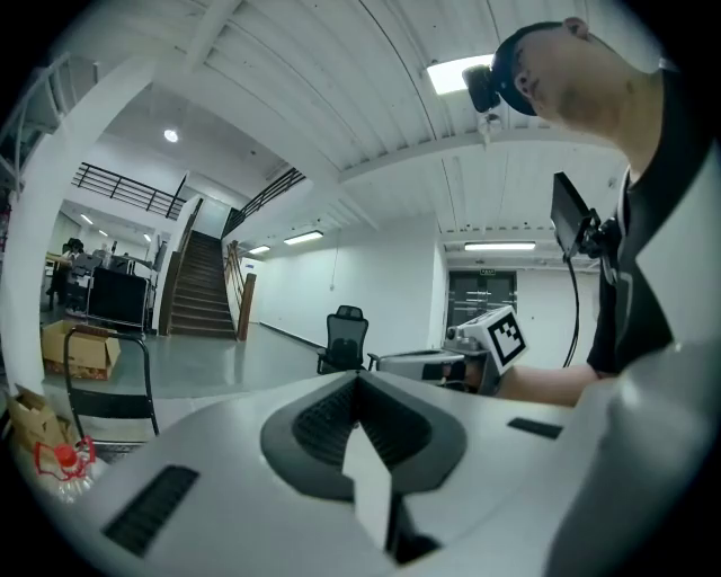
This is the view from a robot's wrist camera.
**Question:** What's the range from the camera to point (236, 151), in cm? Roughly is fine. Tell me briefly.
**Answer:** Point (236, 151) is at a depth of 402 cm.

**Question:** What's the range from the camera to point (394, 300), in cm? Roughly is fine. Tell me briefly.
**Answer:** Point (394, 300) is at a depth of 262 cm.

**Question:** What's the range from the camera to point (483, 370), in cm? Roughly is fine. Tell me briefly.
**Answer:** Point (483, 370) is at a depth of 16 cm.

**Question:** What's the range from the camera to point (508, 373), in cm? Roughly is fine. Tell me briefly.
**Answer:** Point (508, 373) is at a depth of 15 cm.

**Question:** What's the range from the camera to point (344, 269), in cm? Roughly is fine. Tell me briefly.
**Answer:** Point (344, 269) is at a depth of 331 cm.

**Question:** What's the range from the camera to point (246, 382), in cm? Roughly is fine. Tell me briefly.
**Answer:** Point (246, 382) is at a depth of 140 cm.

